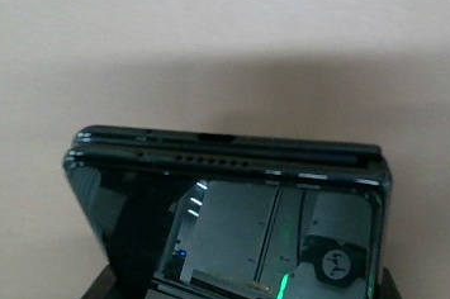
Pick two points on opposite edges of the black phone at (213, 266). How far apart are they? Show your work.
Real size ≈ 6.8 cm
Opposite edges: (109, 259), (377, 278)
Size in pixels = √((377 − 109)² + (278 − 259)²) = 269 px
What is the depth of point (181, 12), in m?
0.178
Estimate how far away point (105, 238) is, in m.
0.121
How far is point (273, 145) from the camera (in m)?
0.106
